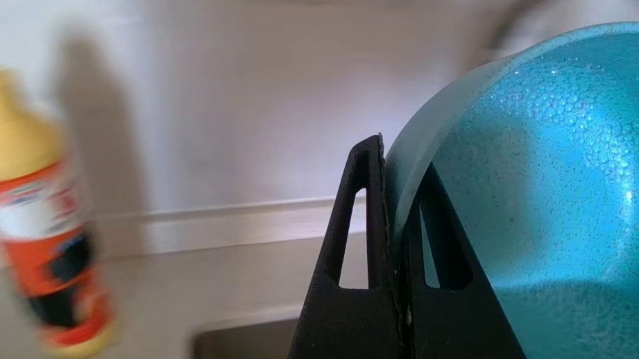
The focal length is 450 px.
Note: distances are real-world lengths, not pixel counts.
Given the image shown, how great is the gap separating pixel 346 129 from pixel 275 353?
0.224 metres

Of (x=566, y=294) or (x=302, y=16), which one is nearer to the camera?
(x=566, y=294)

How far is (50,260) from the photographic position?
0.307 metres

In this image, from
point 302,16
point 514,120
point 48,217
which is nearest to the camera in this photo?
point 514,120

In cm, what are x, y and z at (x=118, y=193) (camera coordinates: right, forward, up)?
(-19.1, 44.0, -1.3)

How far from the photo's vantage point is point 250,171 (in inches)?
18.24

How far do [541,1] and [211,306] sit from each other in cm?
43.3

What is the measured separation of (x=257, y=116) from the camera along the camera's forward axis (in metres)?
0.431

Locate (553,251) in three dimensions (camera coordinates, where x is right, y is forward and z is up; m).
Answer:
(0.092, 0.173, -0.028)

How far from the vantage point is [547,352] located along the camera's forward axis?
0.530 feet

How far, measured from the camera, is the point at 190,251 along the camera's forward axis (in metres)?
0.483

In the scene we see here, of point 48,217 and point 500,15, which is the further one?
point 500,15

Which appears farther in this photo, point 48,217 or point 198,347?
point 198,347

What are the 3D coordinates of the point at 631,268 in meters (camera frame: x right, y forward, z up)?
(0.120, 0.167, -0.034)

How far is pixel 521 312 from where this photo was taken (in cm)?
17.1

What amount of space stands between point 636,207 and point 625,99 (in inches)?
1.75

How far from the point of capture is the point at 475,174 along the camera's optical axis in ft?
0.529

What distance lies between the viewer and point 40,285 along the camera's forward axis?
1.028ft

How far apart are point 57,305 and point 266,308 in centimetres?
17.3

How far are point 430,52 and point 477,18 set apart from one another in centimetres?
5.5

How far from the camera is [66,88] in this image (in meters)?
0.377

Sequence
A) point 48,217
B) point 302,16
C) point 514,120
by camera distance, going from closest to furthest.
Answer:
point 514,120, point 48,217, point 302,16

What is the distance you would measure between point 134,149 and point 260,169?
0.391 feet
